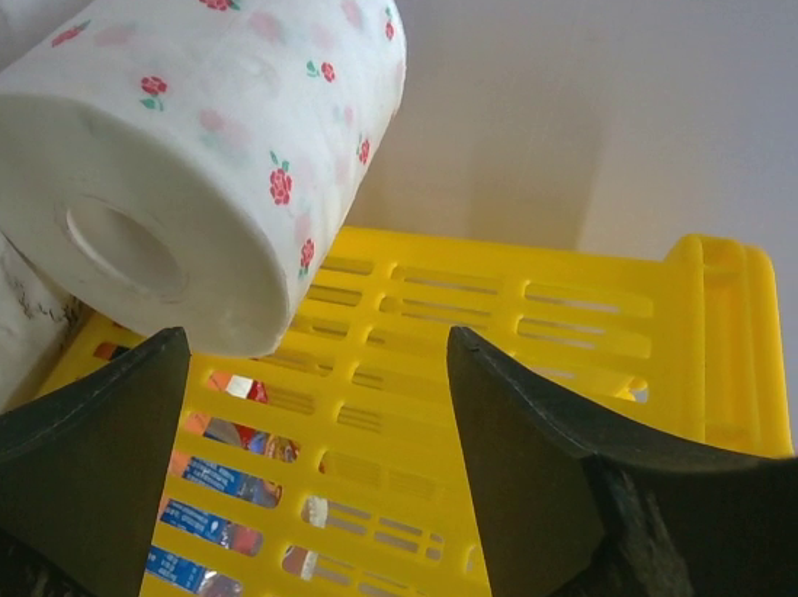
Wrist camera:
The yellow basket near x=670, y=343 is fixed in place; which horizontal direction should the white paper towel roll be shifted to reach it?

right

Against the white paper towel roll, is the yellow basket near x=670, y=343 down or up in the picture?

down

